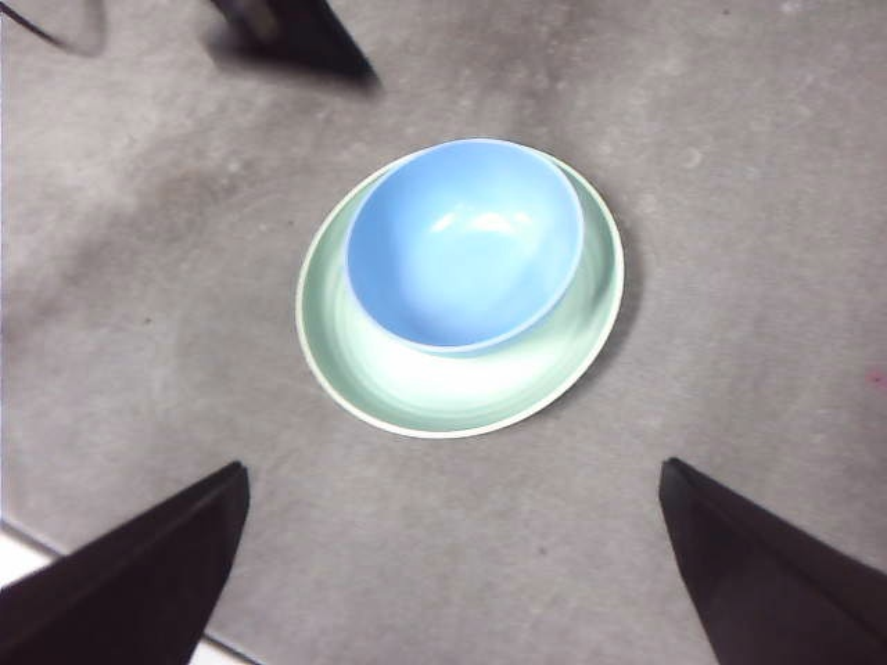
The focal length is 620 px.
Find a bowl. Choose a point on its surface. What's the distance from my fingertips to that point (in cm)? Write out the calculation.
Where the fingertips would meet: at (459, 480), depth ~ 12.3 cm
Bowl: at (463, 245), depth ~ 41.0 cm
Forward = object depth - fingertip depth = 41.0 - 12.3 = 28.7 cm
Right of the fingertips ~ 0.5 cm
Down from the fingertips ~ -8.5 cm
Total distance = sqrt(forward**2 + right**2 + down**2) = sqrt(28.7**2 + 0.5**2 + (-8.5)**2) = 29.9 cm
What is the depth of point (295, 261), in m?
0.440
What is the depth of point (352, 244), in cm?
36.8
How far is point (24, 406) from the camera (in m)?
0.440
